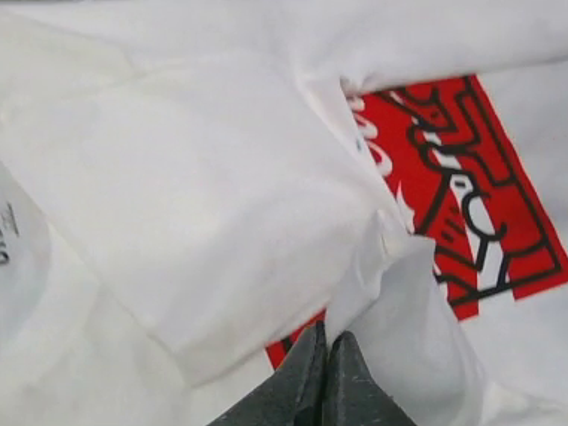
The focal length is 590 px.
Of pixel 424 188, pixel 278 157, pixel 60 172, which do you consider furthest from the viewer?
pixel 424 188

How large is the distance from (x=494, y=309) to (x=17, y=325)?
29.6 centimetres

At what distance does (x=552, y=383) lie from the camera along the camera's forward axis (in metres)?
0.378

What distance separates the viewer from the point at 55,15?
0.402m

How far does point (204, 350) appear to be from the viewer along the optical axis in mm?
323

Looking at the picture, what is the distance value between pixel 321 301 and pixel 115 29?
223 mm

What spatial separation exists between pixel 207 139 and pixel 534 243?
0.254 meters

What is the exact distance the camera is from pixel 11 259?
32.4cm

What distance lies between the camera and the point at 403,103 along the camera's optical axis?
0.458 metres

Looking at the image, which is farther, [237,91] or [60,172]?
[237,91]

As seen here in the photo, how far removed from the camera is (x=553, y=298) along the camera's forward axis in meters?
0.412

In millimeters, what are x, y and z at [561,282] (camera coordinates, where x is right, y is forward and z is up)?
(211, 421, -52)

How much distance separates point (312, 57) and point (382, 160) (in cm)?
9.4

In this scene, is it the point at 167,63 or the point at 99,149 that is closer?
the point at 99,149

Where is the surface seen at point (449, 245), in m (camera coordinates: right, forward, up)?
(0.118, 0.408, -0.023)

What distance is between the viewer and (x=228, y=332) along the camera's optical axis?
330 millimetres

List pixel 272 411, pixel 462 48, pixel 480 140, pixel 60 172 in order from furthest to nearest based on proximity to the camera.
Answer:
1. pixel 462 48
2. pixel 480 140
3. pixel 60 172
4. pixel 272 411

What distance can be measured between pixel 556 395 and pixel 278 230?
0.733 feet

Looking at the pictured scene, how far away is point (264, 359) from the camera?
336 millimetres

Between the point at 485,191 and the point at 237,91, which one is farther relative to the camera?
the point at 485,191

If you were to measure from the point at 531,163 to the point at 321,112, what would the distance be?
0.620ft

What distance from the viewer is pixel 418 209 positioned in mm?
414

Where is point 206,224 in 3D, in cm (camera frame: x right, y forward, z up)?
(-4.6, 36.0, -0.7)
